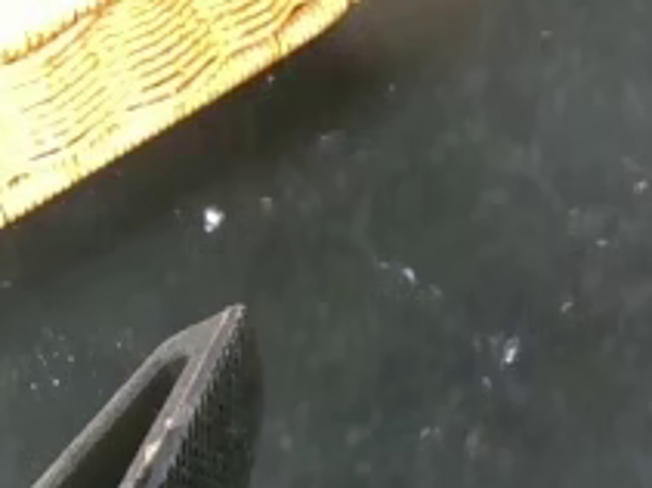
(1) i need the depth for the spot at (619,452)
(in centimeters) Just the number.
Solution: 26
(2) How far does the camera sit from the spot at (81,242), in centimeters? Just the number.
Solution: 30
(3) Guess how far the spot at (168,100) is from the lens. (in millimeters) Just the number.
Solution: 303
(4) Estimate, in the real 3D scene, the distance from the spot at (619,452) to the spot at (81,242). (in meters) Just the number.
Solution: 0.16
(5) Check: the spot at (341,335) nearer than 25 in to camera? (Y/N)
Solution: Y
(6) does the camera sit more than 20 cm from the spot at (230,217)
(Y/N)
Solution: Y
